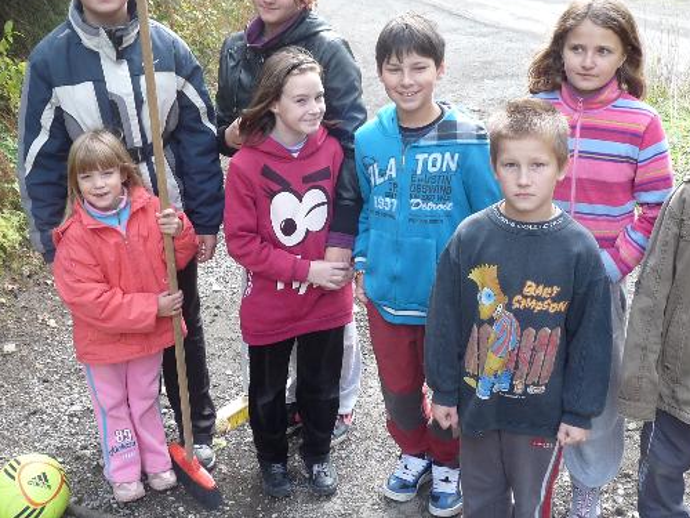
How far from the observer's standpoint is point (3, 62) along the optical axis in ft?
22.6

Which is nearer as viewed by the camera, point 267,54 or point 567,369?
point 567,369

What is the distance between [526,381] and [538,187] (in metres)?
0.70

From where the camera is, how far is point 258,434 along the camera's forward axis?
11.9 feet

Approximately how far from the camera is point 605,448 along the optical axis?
319 cm

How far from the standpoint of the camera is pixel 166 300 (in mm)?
3336

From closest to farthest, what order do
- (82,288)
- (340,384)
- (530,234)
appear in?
(530,234), (82,288), (340,384)

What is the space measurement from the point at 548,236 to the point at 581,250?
0.12m

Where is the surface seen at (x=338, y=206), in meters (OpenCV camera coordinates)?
(-0.03, -0.22, 3.23)

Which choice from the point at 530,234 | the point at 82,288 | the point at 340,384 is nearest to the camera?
the point at 530,234

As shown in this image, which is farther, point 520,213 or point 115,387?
point 115,387

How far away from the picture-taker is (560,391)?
277cm

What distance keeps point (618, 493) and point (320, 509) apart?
1379 millimetres

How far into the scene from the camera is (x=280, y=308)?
3.29 m

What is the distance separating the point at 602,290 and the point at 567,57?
936 mm

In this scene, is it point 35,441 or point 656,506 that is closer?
point 656,506

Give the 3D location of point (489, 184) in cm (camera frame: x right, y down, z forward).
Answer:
(55, -28, 299)

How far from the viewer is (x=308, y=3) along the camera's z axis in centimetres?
327

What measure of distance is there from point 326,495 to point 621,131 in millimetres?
2074

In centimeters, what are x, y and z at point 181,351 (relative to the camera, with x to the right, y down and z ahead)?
(-72, 41, 350)

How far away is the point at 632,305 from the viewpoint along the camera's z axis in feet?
9.39

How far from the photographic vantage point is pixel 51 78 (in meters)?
3.17

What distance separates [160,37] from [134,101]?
0.97 ft
